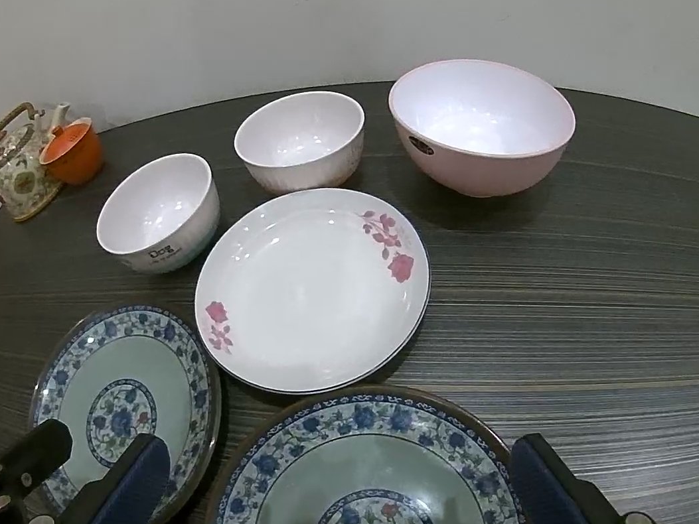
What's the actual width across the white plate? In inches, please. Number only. 6.5
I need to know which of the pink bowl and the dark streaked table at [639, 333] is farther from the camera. pink bowl
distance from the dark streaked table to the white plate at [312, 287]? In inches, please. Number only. 9.9
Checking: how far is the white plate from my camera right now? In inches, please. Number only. 11.8
